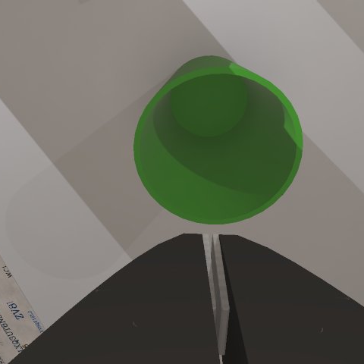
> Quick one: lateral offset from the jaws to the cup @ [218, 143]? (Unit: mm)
right: 20
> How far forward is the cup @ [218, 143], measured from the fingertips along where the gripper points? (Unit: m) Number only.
0.195
